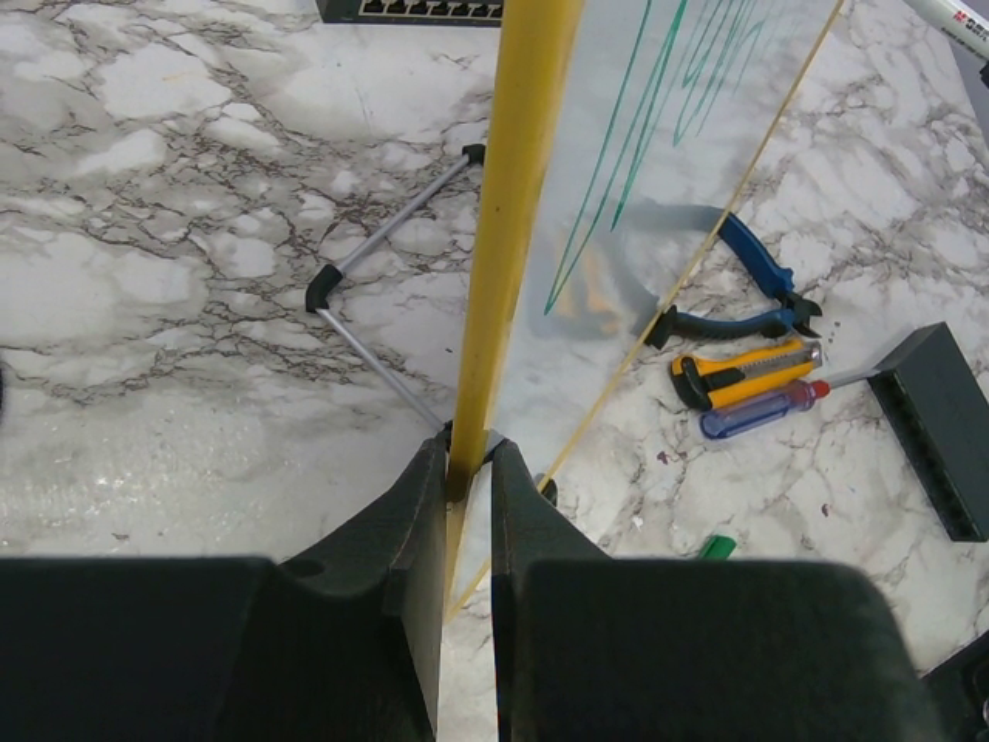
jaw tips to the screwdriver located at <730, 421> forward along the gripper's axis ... 15.3 centimeters
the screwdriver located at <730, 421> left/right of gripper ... right
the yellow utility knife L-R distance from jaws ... right by 14.2 centimeters
